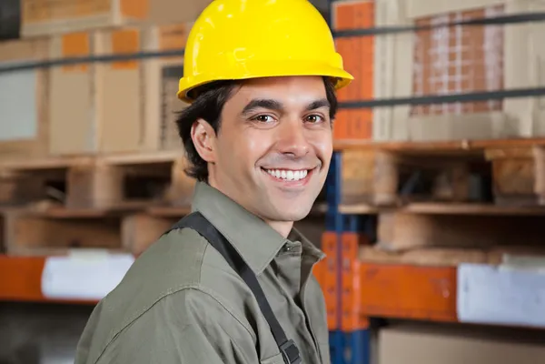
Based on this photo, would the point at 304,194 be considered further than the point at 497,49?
No

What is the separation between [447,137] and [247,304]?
5.45ft

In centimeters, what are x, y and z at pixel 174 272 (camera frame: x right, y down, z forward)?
(-22, 21, 174)

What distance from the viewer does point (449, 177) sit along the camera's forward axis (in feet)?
13.7

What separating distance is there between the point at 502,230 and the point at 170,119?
1766 mm

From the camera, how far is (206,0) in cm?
402

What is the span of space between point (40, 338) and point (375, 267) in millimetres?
2312

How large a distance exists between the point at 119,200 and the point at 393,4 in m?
1.85

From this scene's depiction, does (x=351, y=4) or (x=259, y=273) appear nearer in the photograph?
(x=259, y=273)

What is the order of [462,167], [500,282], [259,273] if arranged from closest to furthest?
[259,273]
[500,282]
[462,167]

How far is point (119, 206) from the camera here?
419 cm

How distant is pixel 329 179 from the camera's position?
11.5ft

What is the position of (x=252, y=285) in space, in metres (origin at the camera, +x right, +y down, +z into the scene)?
(-0.05, 0.25, 1.88)

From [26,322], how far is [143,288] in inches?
128

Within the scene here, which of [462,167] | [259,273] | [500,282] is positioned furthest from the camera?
[462,167]

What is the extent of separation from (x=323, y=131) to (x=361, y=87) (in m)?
1.33

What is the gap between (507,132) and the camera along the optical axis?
309cm

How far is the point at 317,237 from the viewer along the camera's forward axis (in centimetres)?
411

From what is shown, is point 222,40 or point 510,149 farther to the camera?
point 510,149

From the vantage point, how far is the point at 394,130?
10.9ft

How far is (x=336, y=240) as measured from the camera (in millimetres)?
3414

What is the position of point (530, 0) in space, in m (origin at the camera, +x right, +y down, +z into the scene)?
(1.04, -0.73, 3.08)

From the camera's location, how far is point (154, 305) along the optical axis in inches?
65.6
